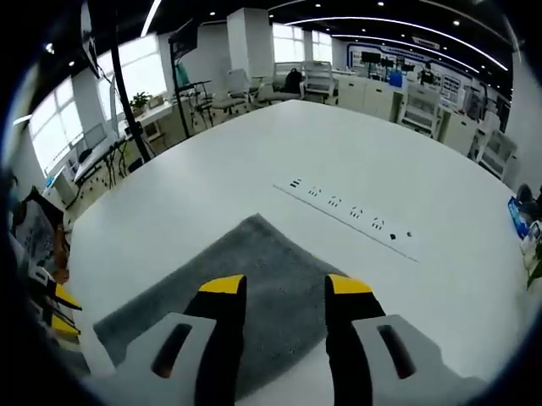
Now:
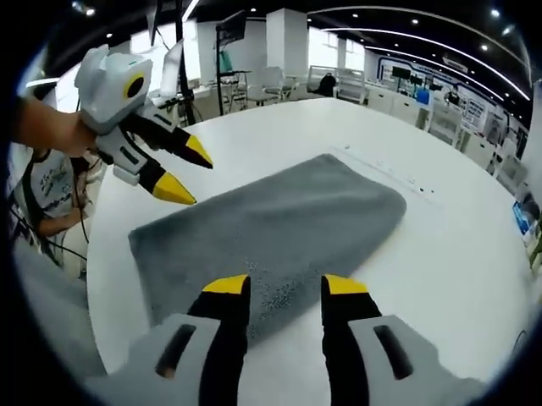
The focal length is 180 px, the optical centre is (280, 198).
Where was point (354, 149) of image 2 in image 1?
[305, 182]
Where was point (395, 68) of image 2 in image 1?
[364, 54]
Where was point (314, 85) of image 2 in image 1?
[280, 83]
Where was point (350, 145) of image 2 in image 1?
[300, 178]
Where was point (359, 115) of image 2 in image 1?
[322, 120]
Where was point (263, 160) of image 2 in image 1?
[192, 225]
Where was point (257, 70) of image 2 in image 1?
[222, 75]
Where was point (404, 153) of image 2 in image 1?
[374, 173]
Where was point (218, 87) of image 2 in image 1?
[179, 103]
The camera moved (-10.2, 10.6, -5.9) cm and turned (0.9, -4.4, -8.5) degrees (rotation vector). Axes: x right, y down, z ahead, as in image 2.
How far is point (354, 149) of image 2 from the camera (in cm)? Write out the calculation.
Match in image 1: (305, 182)
Lens distortion: too large to triangulate
Estimated depth ≈ 39.3 cm
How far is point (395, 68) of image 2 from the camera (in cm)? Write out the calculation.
Match in image 1: (364, 54)
Lens distortion: too large to triangulate
Estimated depth ≈ 345.9 cm
